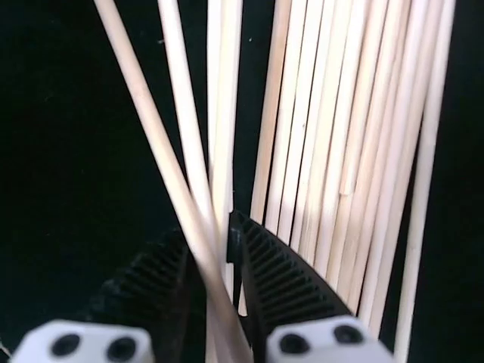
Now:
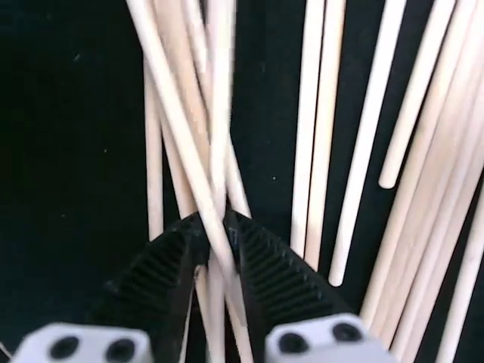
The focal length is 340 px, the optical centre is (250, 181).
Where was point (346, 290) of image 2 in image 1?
hidden
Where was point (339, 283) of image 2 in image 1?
hidden
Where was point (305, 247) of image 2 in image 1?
hidden
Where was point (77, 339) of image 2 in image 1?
on the gripper
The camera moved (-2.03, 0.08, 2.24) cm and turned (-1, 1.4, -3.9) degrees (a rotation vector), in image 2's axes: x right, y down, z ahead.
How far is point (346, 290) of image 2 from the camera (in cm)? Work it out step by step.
Match in image 1: hidden, so can't triangulate
Depth by eye ~ 14.8 cm
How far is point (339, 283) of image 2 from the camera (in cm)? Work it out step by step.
Match in image 1: hidden, so can't triangulate
Depth by eye ~ 14.5 cm
